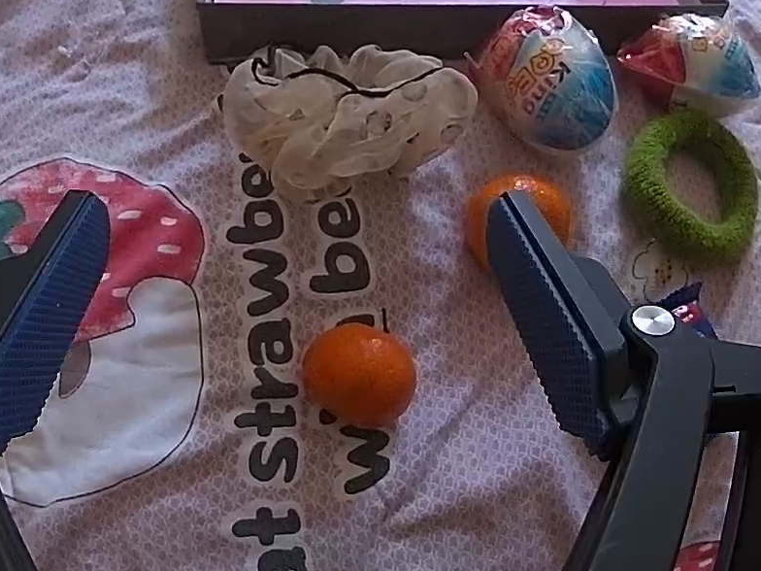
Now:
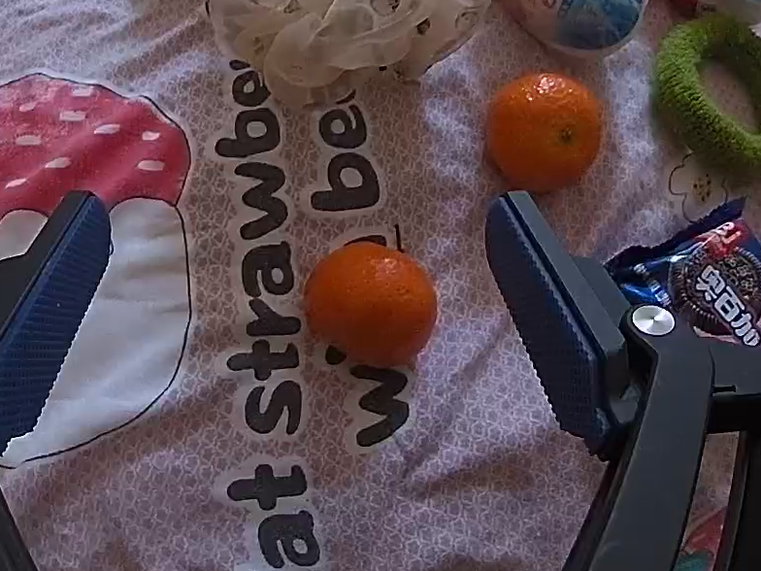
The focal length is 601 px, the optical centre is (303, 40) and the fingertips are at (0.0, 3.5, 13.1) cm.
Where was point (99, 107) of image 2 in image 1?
[121, 193]
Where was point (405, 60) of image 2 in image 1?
[396, 164]
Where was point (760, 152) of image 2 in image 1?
[718, 241]
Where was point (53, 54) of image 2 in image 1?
[78, 140]
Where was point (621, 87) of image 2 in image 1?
[593, 180]
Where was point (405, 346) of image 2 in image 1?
[388, 410]
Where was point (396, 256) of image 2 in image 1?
[382, 336]
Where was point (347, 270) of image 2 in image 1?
[340, 345]
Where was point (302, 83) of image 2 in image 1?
[304, 187]
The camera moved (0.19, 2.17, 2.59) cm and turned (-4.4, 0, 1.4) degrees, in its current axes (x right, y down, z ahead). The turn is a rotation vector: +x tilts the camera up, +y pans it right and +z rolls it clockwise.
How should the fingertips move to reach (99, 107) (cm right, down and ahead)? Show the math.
Same point in image 1: (121, 193)
Lens distortion: too large to triangulate
Estimated depth ≈ 21.1 cm
Right of the camera ≈ -7.5 cm
Down from the camera ≈ 2.5 cm
From the fingertips = (right, down, depth) − fingertips = (-7.5, 2.5, 21.1) − (0.0, 3.5, 13.1) = (-7.5, -1.0, 8.0) cm
Is that point where the fingertips would close? no
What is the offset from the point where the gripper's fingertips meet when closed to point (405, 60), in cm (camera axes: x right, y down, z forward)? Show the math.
Same point in image 1: (396, 164)
Lens distortion: small
Without the rotation = (396, 164) rotated by (4.4, 0, -1.4) degrees = (397, 114)
Disparity in y = 114 − 60 = 54 px
Pixels from centre = 114 − 40 = 74 px
Depth = (focal length × move down − pixels from centre × move ahead) / disparity = (601 × 2.17 − 74 × 2.59) / 54 = (1304.17 − 191.66) / 54 = 1112.51 / 54 = 20.6 cm
Right of the camera = (x − centre x) × depth / focal length = (405 − 303) × 20.6 / 601 = 3.5 cm
Down from the camera = (y − centre y) × depth / focal length = (60 − 40) × 20.6 / 601 = 0.7 cm
From the fingertips = (right, down, depth) − fingertips = (3.5, 0.7, 20.6) − (0.0, 3.5, 13.1) = (3.5, -2.8, 7.5) cm
Is that point where the fingertips would close? no
